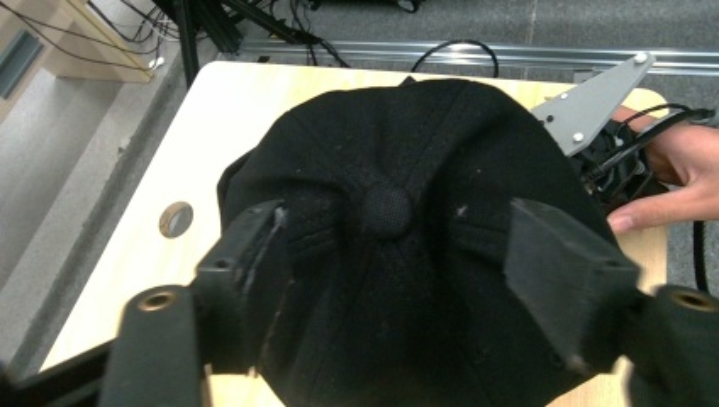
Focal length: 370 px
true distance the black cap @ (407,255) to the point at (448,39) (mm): 1291
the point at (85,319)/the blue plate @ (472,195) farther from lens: Not in the image
